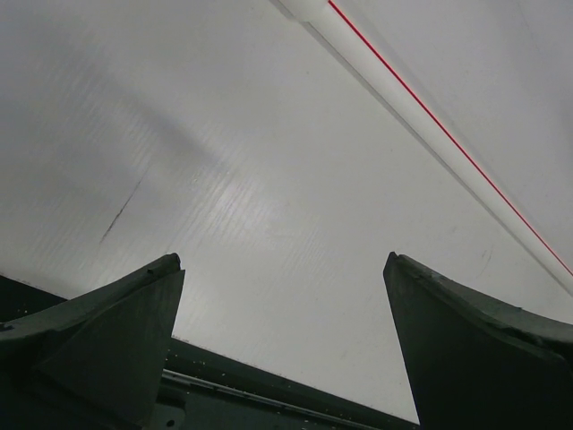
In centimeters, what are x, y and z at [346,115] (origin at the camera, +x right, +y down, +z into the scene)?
(4.7, -8.7, 28.9)

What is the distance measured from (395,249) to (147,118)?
25.6cm

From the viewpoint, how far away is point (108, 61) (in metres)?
0.208

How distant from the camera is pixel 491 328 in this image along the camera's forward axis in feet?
0.250

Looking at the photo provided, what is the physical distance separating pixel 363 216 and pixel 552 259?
374 millimetres

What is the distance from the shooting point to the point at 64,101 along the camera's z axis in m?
0.204

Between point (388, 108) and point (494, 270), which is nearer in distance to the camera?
point (388, 108)

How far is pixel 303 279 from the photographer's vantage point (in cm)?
31.3

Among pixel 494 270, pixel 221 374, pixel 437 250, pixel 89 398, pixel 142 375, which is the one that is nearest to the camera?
pixel 89 398

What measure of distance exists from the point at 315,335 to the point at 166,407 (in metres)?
0.142

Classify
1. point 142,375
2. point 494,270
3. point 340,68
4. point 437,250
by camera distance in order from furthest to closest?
point 494,270 > point 437,250 > point 340,68 > point 142,375

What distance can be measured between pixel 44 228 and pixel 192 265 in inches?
3.83

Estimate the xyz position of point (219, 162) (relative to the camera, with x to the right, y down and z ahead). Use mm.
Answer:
(-50, -42, 253)

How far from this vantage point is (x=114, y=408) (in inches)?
3.61

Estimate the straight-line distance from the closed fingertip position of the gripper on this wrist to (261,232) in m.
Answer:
0.135

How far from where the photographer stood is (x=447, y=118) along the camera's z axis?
13.45 inches

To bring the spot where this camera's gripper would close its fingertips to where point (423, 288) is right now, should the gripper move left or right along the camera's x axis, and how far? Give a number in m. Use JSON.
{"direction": "right", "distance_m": 0.045}

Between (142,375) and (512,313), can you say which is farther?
(142,375)

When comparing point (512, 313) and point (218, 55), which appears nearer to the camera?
point (512, 313)

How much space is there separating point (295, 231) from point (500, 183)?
0.272 meters

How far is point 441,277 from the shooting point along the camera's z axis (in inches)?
4.52

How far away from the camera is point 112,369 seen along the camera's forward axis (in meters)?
0.091

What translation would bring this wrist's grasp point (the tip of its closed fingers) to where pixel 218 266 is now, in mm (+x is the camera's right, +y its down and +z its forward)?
(-53, 18, 124)

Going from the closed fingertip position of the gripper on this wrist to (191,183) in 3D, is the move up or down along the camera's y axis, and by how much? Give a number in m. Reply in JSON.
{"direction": "up", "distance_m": 0.044}

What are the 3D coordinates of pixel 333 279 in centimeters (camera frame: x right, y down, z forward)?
(4.1, 5.4, 32.9)

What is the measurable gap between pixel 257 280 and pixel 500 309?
221 millimetres

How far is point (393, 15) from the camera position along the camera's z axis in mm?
284
